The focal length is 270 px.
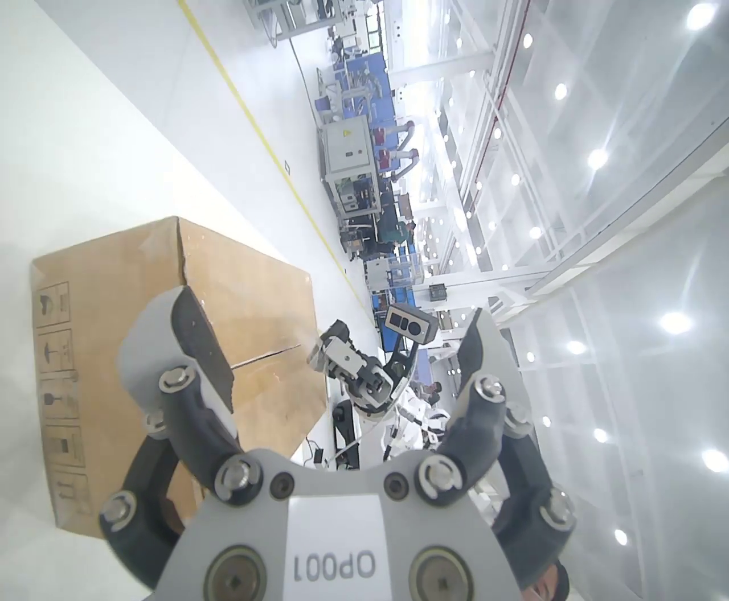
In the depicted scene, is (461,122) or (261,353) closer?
(261,353)

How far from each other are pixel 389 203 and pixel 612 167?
3326 mm

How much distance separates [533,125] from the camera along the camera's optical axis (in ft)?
15.23

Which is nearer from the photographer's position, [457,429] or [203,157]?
[457,429]

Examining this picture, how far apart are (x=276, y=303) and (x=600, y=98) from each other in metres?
5.34

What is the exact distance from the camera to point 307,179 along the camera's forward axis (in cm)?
360.1

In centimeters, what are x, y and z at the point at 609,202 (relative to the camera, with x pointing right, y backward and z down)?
(363.0, -351.7, -128.8)

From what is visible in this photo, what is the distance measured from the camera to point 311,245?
11.217ft

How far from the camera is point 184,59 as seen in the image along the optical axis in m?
1.39

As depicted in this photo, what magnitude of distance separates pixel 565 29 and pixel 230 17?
15.606 ft

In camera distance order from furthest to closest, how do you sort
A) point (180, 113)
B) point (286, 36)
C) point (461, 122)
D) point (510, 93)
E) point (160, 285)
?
point (461, 122) → point (510, 93) → point (286, 36) → point (180, 113) → point (160, 285)

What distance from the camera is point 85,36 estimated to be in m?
0.82

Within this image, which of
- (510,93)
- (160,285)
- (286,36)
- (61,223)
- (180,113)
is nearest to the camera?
(160,285)

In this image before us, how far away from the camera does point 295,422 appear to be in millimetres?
324

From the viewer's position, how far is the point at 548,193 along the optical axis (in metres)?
4.53

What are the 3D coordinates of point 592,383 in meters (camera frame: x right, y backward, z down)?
(3.869, -4.059, 1.370)

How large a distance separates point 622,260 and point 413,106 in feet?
18.05

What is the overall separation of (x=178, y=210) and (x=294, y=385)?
0.32m

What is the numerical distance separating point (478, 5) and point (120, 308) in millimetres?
7844

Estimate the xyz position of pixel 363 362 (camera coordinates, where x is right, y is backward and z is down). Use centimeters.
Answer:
(1.9, -30.2, 7.3)

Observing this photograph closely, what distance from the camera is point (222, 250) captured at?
233 mm

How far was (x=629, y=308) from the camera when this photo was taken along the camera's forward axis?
340.2 centimetres

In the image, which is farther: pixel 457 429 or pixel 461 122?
pixel 461 122
